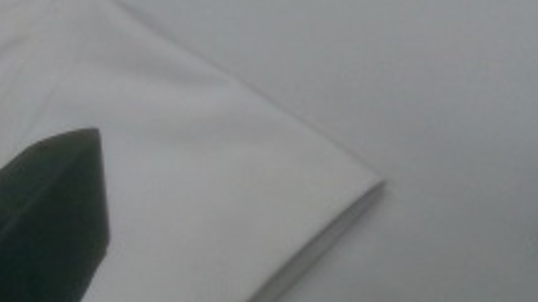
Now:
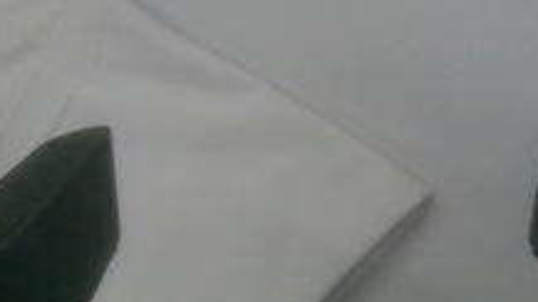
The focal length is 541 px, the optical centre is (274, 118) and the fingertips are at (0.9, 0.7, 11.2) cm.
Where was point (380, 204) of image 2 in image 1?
[336, 190]
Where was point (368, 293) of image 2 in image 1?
[321, 268]
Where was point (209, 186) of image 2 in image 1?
[183, 173]
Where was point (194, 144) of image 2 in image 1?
[171, 134]
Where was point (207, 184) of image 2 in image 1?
[181, 171]
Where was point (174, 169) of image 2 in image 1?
[152, 156]
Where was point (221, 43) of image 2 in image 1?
[199, 44]
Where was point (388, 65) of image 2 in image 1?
[352, 68]
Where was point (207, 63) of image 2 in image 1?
[185, 61]
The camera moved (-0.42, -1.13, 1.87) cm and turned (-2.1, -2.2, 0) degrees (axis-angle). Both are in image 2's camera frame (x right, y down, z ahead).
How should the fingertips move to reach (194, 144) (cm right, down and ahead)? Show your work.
In image 1: (171, 134)
Lens distortion: small
Without the rotation = (171, 134) rotated by (2.1, 2.2, 0) degrees = (192, 114)
Parallax in y = 114 - 144 = -30 px
Pixels from centre = 114 - 118 = -4 px
Depth = (focal length * move down - pixels from centre * move ahead) / parallax = (541 * (-1.13) - (-4) * 1.87) / (-30) = (-611.33 - (-7.48)) / (-30) = -603.85 / (-30) = 20.1 cm
Right of the camera = (x - centre x) * depth / focal length = (194 - 274) * 20.1 / 541 = -3.0 cm
Down from the camera = (y - centre y) * depth / focal length = (144 - 118) * 20.1 / 541 = 1.0 cm
Offset = (right, down, depth) - fingertips = (-3.0, 1.0, 20.1) - (0.9, 0.7, 11.2) = (-3.9, 0.3, 8.9) cm
Would closing now pinch that exact spot? no
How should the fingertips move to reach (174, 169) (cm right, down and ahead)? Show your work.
In image 1: (152, 156)
Lens distortion: small
Without the rotation = (152, 156) rotated by (2.1, 2.2, 0) degrees = (174, 136)
Parallax in y = 136 - 169 = -33 px
Pixels from centre = 136 - 118 = 18 px
Depth = (focal length * move down - pixels from centre * move ahead) / parallax = (541 * (-1.13) - 18 * 1.87) / (-33) = (-611.33 - 33.66) / (-33) = -644.99 / (-33) = 19.5 cm
Right of the camera = (x - centre x) * depth / focal length = (174 - 274) * 19.5 / 541 = -3.6 cm
Down from the camera = (y - centre y) * depth / focal length = (169 - 118) * 19.5 / 541 = 1.8 cm
Offset = (right, down, depth) - fingertips = (-3.6, 1.8, 19.5) - (0.9, 0.7, 11.2) = (-4.5, 1.1, 8.3) cm
Would closing now pinch that exact spot? no
